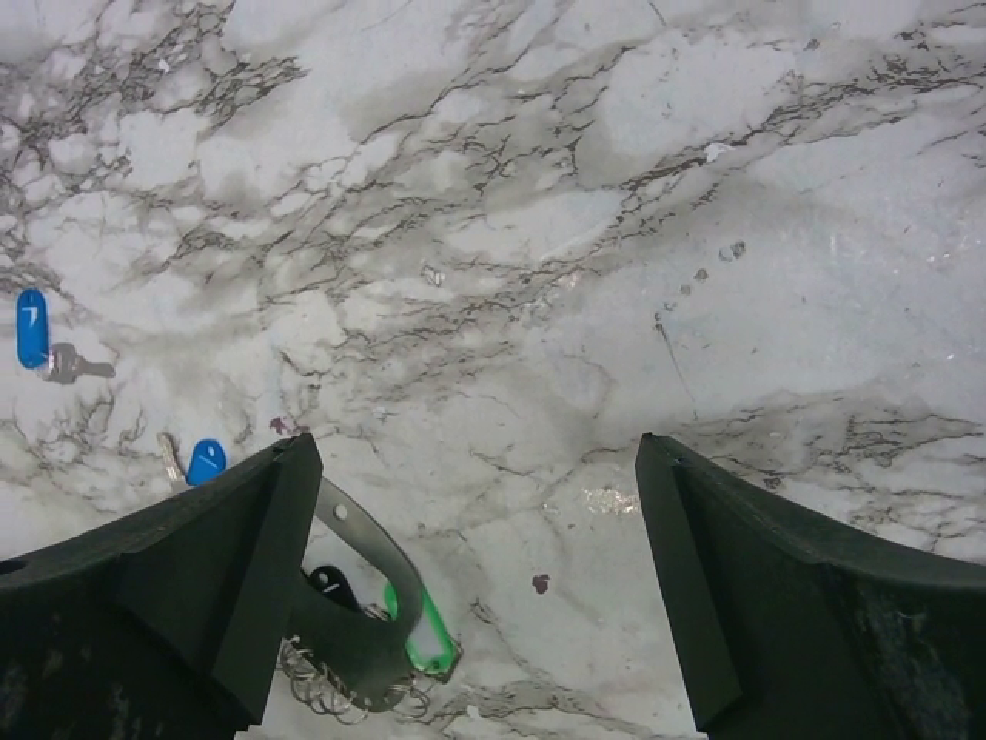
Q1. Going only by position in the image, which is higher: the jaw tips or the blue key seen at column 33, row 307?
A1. In the image, the blue key seen at column 33, row 307 appears higher than the jaw tips.

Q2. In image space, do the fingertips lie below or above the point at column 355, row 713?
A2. In the photo, the fingertips are above the point at column 355, row 713.

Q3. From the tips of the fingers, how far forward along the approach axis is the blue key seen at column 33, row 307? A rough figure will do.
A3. Something like 19 cm.

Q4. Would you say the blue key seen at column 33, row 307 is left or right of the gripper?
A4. I'm going with left.

